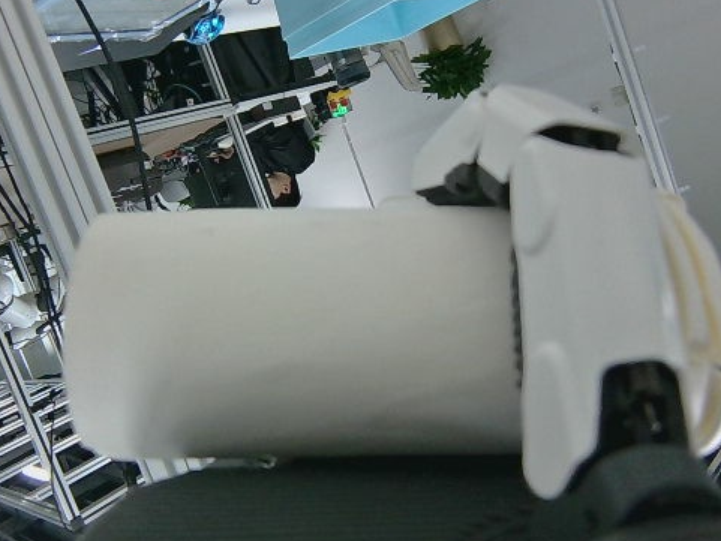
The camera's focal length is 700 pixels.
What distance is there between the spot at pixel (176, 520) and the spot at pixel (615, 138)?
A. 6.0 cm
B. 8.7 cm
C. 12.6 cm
B. 8.7 cm
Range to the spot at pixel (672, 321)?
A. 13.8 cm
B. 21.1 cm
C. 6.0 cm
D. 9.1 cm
D. 9.1 cm
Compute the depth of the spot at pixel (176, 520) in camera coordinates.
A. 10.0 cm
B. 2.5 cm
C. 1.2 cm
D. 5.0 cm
A. 10.0 cm
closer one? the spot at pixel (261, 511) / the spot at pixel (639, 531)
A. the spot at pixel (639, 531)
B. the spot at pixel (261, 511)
A. the spot at pixel (639, 531)
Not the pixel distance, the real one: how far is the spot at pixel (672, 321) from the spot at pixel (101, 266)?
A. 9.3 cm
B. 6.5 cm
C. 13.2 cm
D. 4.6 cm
A. 9.3 cm
